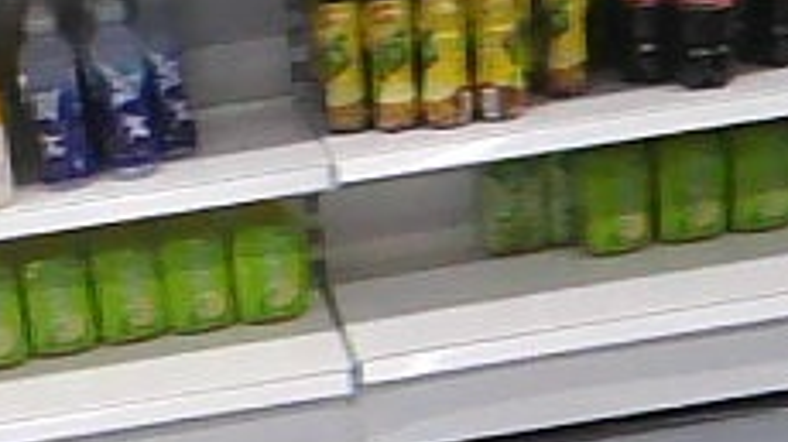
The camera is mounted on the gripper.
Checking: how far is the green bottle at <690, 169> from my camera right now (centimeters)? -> The picture puts the green bottle at <690, 169> at a depth of 237.5 centimeters.
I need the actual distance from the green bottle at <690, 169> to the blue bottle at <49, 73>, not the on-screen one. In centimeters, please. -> The distance separating the green bottle at <690, 169> and the blue bottle at <49, 73> is roughly 89.9 centimeters.
